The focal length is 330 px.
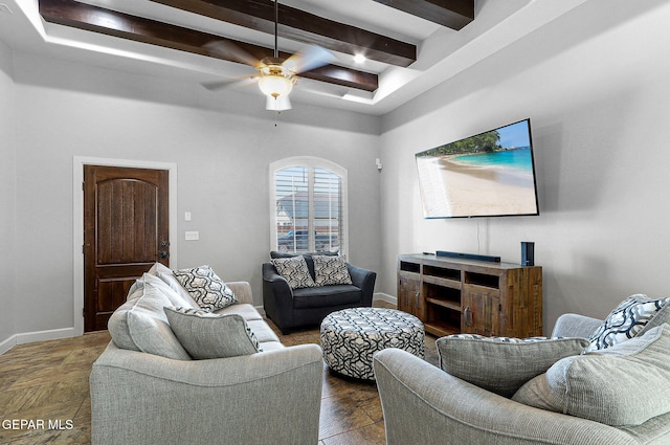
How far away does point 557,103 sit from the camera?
3.08 metres

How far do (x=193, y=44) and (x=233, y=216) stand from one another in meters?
2.13

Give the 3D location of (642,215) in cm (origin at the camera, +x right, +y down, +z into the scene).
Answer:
(234, -6, 252)

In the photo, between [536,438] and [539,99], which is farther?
[539,99]

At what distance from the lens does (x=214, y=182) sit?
4535 millimetres

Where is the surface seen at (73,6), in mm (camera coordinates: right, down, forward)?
(-2443, -2017, 3100)

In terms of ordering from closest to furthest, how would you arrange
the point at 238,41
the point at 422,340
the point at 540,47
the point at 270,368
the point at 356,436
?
the point at 270,368, the point at 356,436, the point at 422,340, the point at 540,47, the point at 238,41

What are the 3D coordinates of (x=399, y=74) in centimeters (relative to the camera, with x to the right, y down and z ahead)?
(86, -198, 445)

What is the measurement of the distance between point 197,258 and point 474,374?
4.04 m

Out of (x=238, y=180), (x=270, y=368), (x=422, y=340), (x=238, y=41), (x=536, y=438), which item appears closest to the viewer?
(x=536, y=438)

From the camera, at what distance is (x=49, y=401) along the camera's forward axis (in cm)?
240

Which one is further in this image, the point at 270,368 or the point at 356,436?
the point at 356,436

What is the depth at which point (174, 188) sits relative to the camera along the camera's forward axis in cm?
430

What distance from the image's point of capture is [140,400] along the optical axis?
133cm

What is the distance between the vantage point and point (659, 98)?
2.44m

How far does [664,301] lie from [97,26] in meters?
4.67

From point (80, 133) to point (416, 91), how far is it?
14.0ft

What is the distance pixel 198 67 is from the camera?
4.04m

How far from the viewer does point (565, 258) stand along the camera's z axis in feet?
9.92

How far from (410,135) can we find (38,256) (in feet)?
16.1

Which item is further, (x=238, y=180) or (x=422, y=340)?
(x=238, y=180)

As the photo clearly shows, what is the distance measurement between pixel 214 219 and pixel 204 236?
0.84 feet

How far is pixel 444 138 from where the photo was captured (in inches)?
171
